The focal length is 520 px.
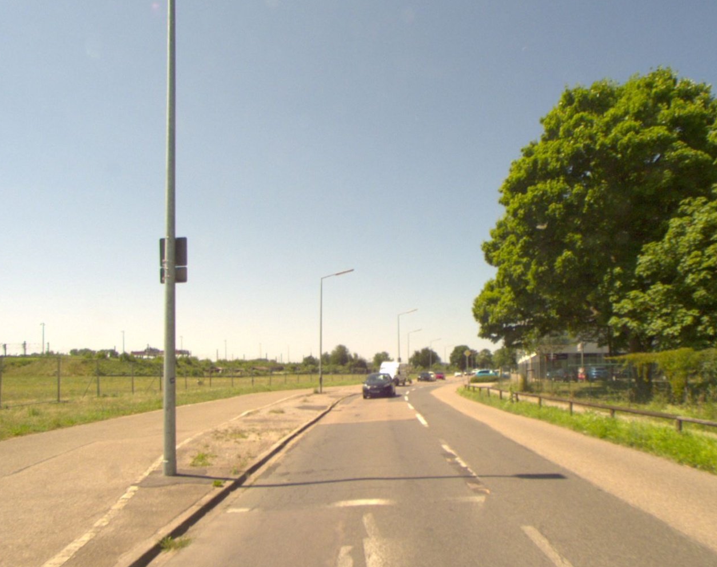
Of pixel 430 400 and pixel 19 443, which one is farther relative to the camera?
pixel 430 400

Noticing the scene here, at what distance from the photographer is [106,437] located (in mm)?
11786

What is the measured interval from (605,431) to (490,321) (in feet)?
58.9

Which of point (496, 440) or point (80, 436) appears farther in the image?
point (80, 436)

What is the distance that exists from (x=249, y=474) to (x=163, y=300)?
3.01 m

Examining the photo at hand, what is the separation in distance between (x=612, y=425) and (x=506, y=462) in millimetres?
4330

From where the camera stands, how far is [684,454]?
7838 millimetres

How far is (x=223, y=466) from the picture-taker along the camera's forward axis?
870 centimetres

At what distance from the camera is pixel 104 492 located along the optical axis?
660 cm

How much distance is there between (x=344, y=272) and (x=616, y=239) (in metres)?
19.9

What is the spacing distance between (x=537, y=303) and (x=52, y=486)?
2208 centimetres

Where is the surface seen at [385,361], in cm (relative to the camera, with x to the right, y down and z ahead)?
(291, 826, 5403)

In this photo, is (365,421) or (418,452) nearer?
(418,452)

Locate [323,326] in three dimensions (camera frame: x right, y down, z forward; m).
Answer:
(-2.47, 3.18, 37.02)

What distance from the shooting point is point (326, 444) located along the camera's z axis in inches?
453

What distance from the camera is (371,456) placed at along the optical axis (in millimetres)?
9312

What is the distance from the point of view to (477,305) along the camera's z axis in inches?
1161

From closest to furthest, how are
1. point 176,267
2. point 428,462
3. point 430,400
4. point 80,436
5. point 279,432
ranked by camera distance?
point 176,267
point 428,462
point 80,436
point 279,432
point 430,400

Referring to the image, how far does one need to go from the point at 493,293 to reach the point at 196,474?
23.7 meters

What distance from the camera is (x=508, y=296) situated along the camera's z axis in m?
28.1

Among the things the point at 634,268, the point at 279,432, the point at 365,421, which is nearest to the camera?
the point at 279,432

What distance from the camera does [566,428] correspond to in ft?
40.6

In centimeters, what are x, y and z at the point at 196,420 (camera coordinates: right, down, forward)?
(-516, 438, 1619)
